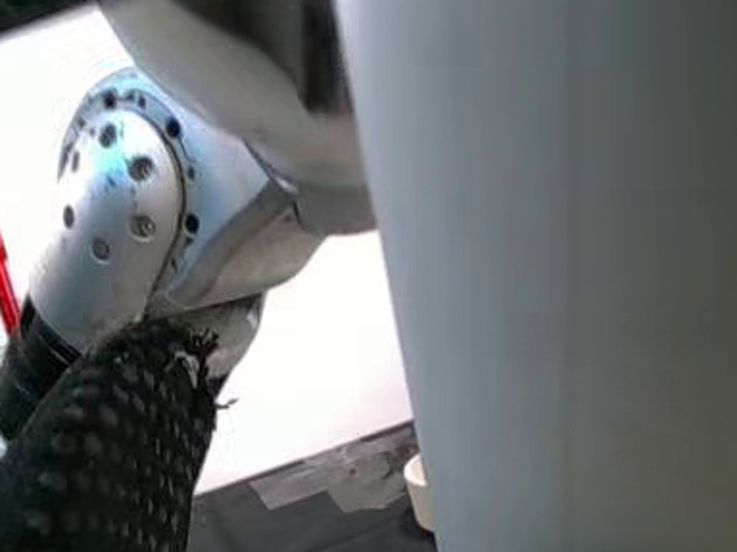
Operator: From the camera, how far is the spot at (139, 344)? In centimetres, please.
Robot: 9.2 cm
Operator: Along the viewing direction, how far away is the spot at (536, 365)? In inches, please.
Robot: 2.4 in
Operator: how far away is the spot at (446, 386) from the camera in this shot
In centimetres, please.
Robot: 6.9 cm
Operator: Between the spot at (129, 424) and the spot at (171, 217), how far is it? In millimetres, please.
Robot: 114 mm
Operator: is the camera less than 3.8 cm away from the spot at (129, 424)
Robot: no
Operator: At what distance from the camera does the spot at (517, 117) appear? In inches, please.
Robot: 2.1 in
